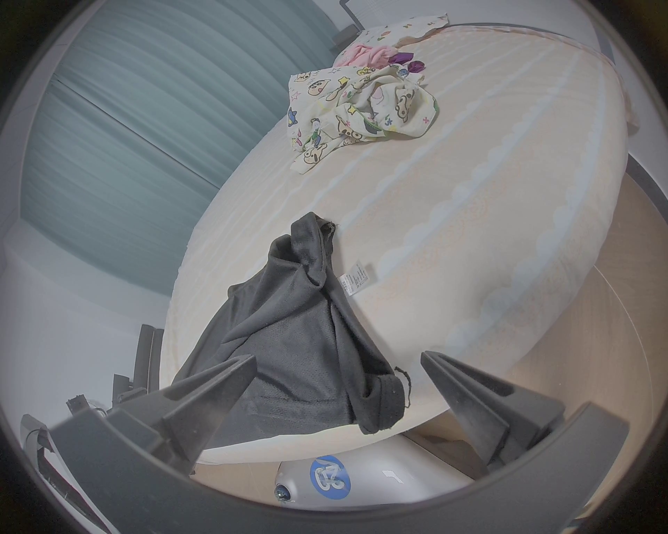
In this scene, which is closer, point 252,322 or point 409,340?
point 409,340

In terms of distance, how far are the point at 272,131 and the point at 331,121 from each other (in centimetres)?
91.2

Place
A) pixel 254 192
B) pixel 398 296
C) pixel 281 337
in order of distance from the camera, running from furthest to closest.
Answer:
pixel 254 192 → pixel 281 337 → pixel 398 296

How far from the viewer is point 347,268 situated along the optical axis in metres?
0.165

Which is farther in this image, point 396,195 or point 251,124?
point 251,124

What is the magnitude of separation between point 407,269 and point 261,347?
6.05 inches

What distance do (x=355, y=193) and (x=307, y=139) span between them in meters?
0.206

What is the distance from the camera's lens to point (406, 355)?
108mm

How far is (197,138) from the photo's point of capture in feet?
3.335

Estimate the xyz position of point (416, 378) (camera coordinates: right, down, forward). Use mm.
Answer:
(54, 72, 100)

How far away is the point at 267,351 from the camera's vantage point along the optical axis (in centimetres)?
15.8

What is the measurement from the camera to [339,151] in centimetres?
27.0

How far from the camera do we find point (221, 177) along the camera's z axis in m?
1.303

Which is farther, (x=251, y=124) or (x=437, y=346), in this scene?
(x=251, y=124)

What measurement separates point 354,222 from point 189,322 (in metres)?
0.516

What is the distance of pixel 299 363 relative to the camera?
13.6cm

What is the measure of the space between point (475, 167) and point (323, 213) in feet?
0.566

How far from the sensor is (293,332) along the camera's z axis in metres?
0.152

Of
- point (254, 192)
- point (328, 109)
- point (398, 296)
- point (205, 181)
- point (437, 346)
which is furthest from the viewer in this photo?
point (205, 181)

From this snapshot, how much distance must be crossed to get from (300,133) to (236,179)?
0.705m

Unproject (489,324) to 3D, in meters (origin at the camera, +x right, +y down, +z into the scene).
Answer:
(0.096, 0.035, 0.086)

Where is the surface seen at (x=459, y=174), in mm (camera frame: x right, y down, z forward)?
(113, -83, 131)

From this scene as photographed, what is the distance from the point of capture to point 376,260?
0.150 meters
